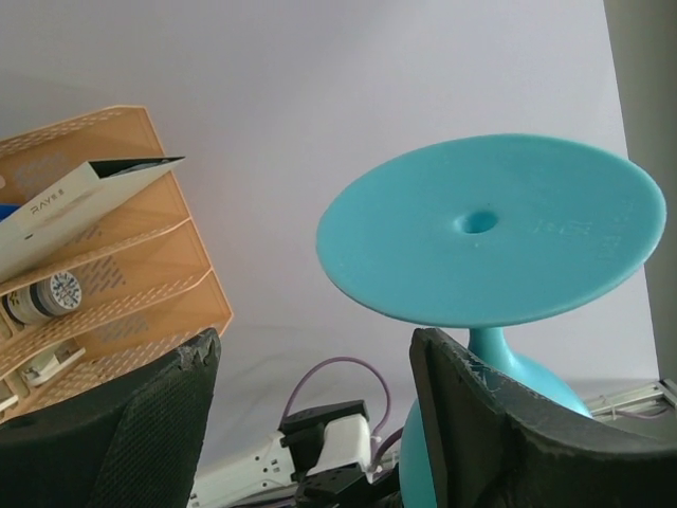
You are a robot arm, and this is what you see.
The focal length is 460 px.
The surface at (186, 433) is how far from the camera, in mm? A rough figure will do. 118 millimeters.
The surface at (351, 58) is how far from the camera, in mm? A rough figure will do. 671 millimeters.
The surface at (69, 148) is how far from the camera, in mm? A rough figure will do. 632 millimeters.
The surface at (584, 422) is how far from the camera, in mm? A rough figure will do. 77 millimeters.
The surface at (657, 48) is how far from the camera, in mm? A rough figure will do. 1833 millimeters.
The surface at (560, 44) is how far from the camera, in mm? A rough figure will do. 649 millimeters.
